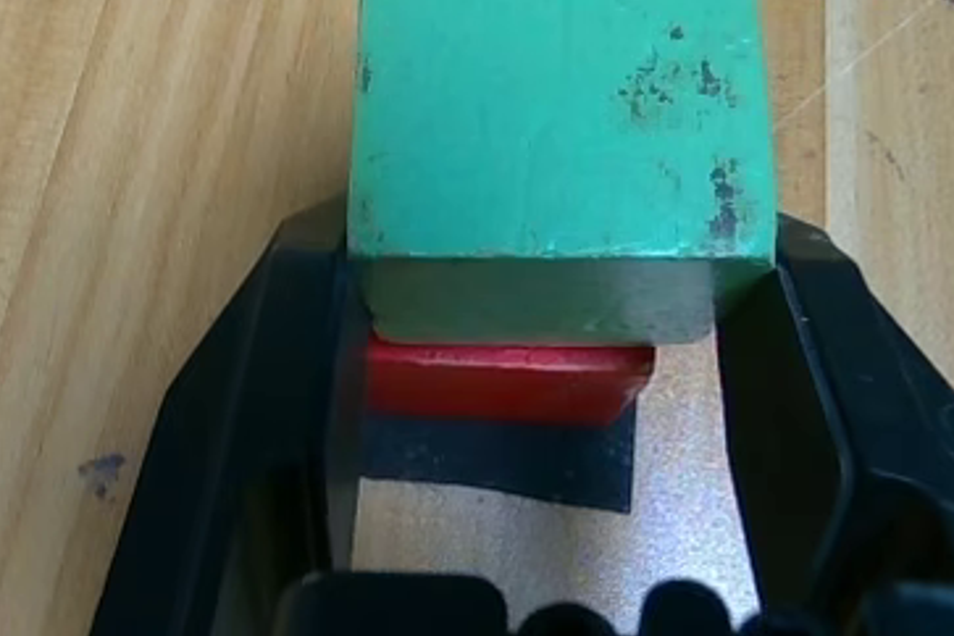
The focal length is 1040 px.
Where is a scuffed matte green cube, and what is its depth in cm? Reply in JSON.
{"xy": [563, 172], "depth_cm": 9.2}
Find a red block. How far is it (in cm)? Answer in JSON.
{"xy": [469, 382], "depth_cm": 13.7}
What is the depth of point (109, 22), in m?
0.194
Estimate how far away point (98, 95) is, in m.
0.188
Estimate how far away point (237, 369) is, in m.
0.085
